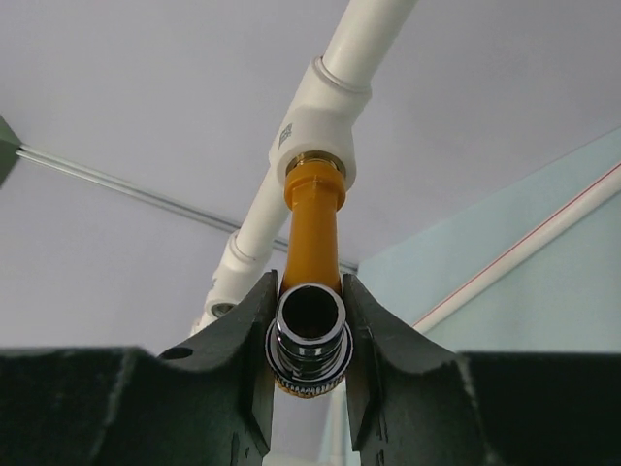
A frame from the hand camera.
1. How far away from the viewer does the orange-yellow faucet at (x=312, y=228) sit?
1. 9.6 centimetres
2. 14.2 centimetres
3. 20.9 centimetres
2
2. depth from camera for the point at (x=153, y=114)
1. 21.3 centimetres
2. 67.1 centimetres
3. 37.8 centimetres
2
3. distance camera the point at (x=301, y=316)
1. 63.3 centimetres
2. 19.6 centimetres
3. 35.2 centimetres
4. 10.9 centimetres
4
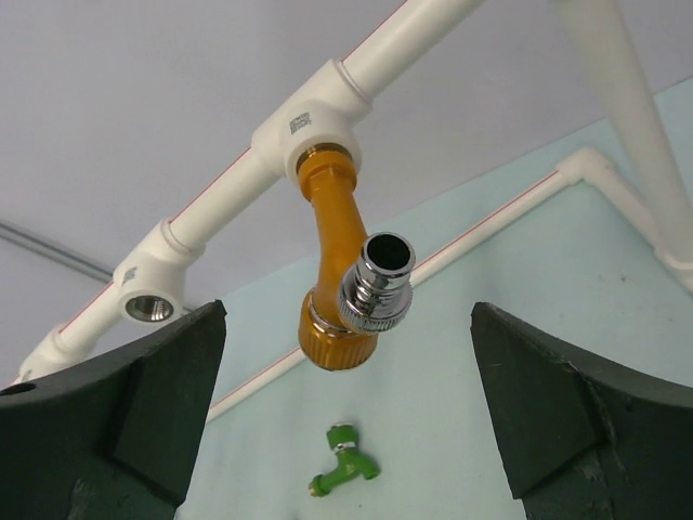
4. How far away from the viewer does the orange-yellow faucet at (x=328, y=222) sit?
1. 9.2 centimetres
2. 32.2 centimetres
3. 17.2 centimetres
3
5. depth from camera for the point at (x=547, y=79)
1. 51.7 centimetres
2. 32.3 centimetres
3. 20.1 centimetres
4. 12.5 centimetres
1
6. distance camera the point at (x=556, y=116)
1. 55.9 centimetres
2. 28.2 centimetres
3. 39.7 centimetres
1
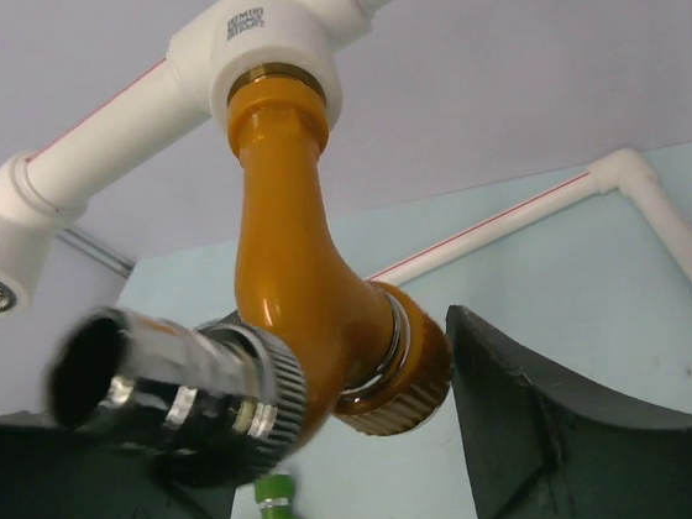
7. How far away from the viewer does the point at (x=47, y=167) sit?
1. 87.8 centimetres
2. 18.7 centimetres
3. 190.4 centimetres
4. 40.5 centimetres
2
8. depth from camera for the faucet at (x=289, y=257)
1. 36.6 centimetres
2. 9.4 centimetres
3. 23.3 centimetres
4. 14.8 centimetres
2
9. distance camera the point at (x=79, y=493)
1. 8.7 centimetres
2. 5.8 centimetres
2
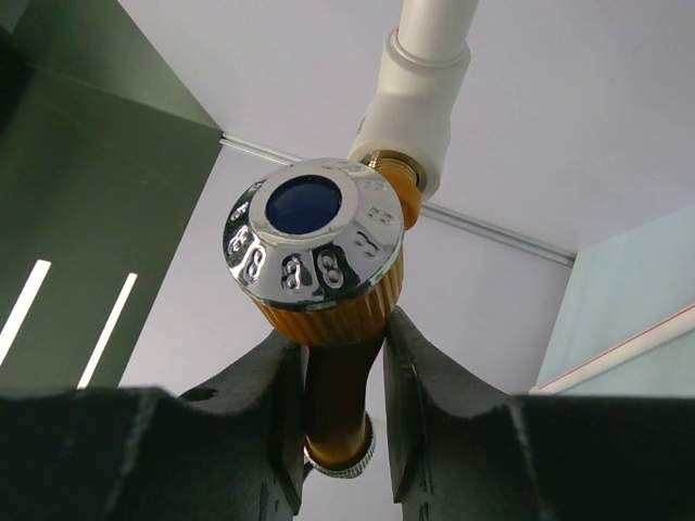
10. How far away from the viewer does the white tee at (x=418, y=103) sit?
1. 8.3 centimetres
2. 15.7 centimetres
2
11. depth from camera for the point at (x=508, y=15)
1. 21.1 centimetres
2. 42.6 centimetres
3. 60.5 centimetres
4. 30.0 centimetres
2
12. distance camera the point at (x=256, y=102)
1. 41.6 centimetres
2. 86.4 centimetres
2
